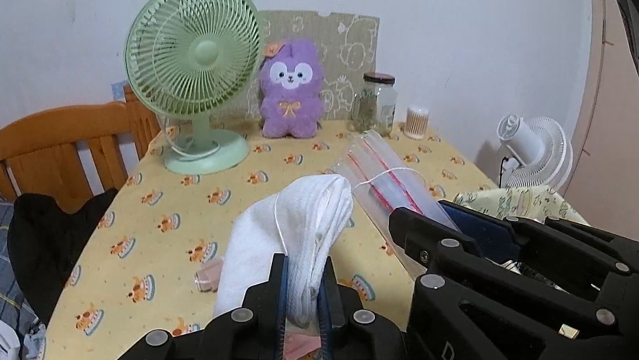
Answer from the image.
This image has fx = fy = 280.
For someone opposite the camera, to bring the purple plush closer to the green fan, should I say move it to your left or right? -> Right
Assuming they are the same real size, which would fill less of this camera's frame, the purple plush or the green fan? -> The purple plush
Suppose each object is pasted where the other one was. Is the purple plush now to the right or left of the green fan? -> Left
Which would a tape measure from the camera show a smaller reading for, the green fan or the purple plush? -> The green fan
